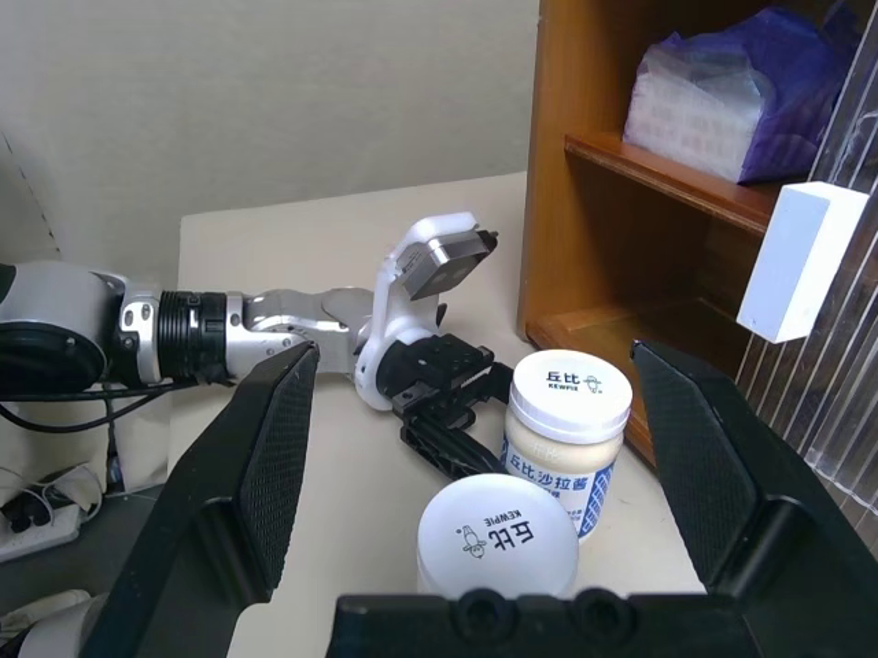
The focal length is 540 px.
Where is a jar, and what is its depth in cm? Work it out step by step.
Location: (568, 410)
Opposite edges: (505, 428), (617, 455)
Size in pixels = √((617 − 505)² + (455 − 428)²) = 115 px
Real size ≈ 5.0 cm
Depth = focal length × real size / size in pixels = 540 × 5.0 / 115 = 23.5 cm
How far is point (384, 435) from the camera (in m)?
0.348
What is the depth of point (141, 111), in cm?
79.8
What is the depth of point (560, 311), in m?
0.401
